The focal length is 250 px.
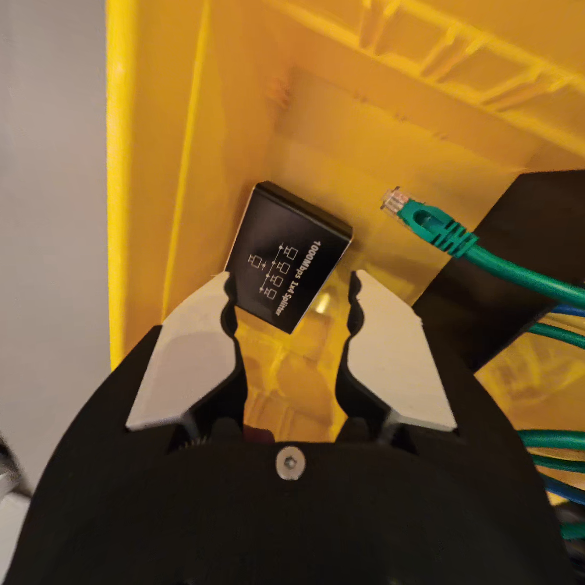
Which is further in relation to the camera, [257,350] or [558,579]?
[257,350]

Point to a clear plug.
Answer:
[392,202]

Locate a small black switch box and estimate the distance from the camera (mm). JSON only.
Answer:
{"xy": [286, 256], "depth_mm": 148}

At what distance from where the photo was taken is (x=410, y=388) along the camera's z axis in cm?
6.7

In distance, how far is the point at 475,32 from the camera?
6.0cm

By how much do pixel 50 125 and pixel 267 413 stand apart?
253mm

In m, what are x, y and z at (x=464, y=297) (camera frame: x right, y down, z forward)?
(0.089, 0.002, 0.127)

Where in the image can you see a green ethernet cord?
(494,259)

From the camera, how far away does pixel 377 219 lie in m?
0.15

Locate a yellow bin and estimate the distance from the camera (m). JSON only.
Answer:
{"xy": [332, 132], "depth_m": 0.138}

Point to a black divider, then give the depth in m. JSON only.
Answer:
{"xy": [519, 253], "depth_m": 0.108}

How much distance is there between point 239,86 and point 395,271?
0.438 ft

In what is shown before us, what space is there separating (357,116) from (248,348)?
0.567 feet

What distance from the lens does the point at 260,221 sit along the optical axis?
14.2 centimetres

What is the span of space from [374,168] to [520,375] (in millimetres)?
190

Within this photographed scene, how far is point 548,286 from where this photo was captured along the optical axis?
0.246 ft

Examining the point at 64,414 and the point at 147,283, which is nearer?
the point at 147,283

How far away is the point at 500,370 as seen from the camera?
188 millimetres

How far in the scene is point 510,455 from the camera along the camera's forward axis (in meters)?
0.05

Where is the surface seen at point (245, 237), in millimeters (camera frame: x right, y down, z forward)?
(-29, -33, 148)

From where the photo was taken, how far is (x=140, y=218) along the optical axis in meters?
0.09

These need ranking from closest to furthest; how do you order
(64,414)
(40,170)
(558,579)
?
1. (558,579)
2. (40,170)
3. (64,414)
